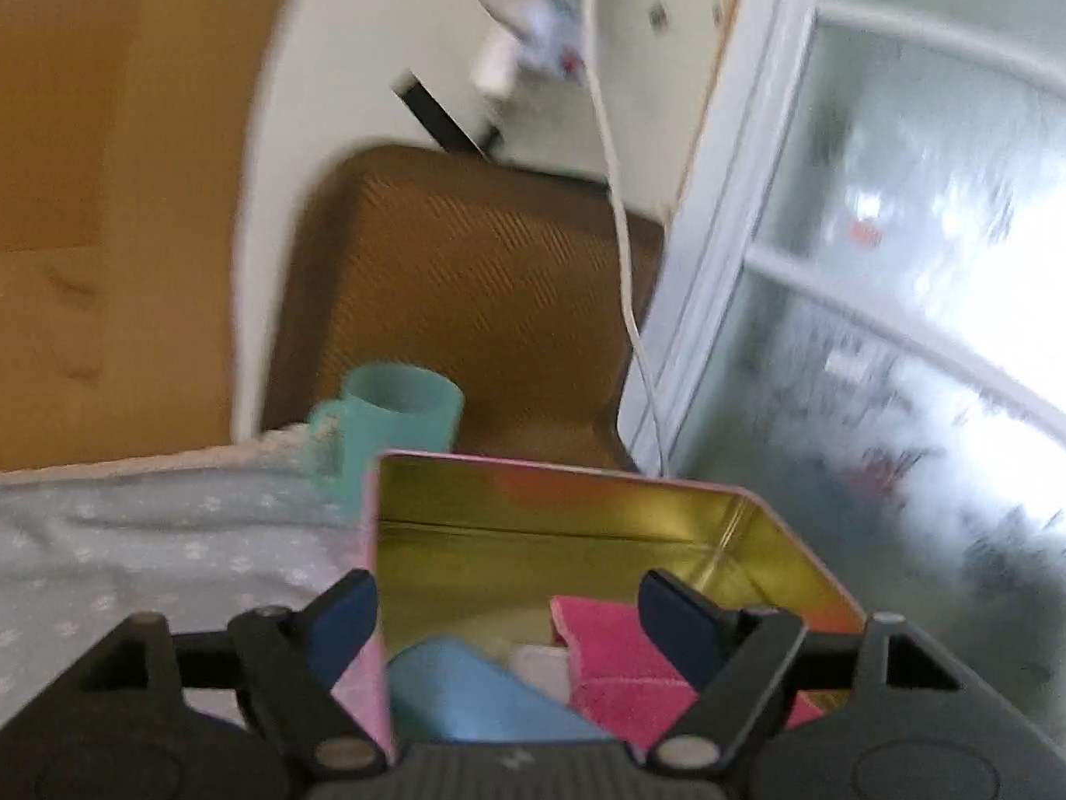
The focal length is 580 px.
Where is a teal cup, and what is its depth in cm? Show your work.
Pixel: (391, 406)
Opposite edges: (318, 468), (446, 378)
Span in the image = sqrt((446 - 318)^2 + (468 - 378)^2) = 156 px
Physical span ≈ 10.7 cm
Depth = focal length * physical span / span in the image = 580 * 10.7 / 156 = 39.8 cm
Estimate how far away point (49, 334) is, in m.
0.248
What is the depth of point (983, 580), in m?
0.337
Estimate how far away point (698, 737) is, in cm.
6.0
